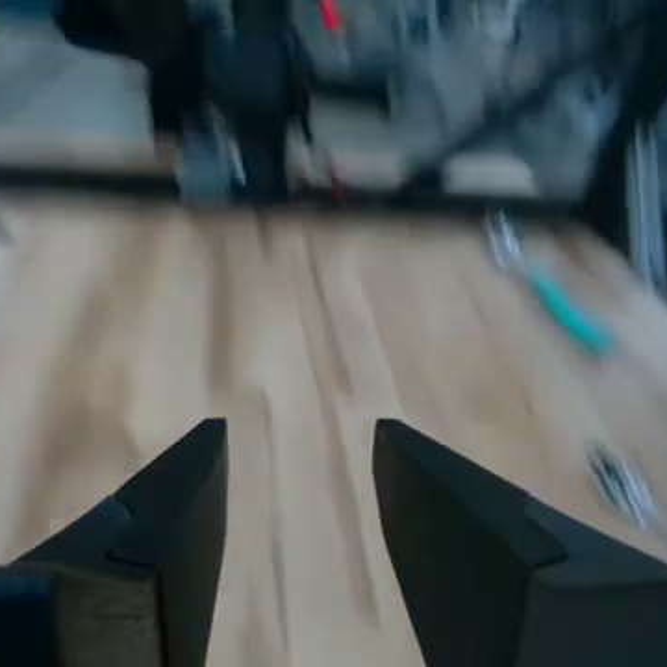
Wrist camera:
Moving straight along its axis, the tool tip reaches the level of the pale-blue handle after 34.3 cm.
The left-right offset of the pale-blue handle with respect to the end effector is 25.5 cm to the right.
